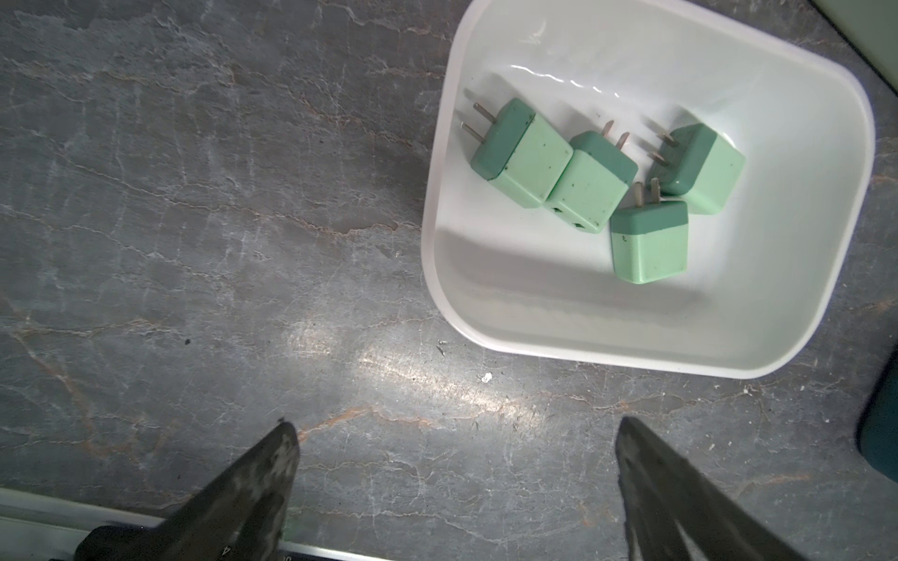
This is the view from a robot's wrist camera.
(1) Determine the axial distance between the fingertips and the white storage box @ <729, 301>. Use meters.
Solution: The approach-axis offset between the TCP and the white storage box @ <729, 301> is 0.133 m.
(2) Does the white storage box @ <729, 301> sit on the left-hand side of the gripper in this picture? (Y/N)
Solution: N
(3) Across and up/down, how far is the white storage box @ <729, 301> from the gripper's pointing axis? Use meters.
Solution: In the tool frame, pointing the fingers straight at the white storage box @ <729, 301> calls for a shift of 0.203 m right and 0.032 m down.
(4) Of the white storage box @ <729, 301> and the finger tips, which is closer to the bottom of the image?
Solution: The finger tips are closer to the bottom edge than the white storage box @ <729, 301>.
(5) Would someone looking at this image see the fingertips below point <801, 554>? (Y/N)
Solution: N.
